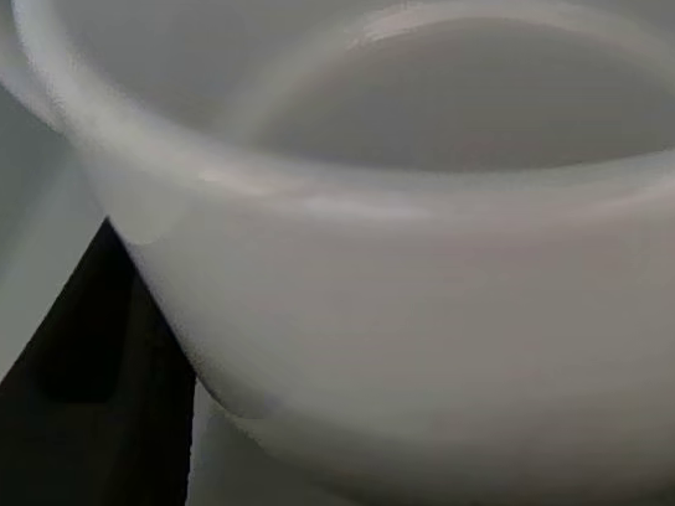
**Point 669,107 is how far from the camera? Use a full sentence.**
In camera coordinates, point 669,107 has a depth of 11.2 cm.

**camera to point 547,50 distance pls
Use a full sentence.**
Seen from the camera, point 547,50 lies at a depth of 11.8 cm.

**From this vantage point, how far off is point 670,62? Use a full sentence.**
From the look of it, point 670,62 is 11.1 cm from the camera.

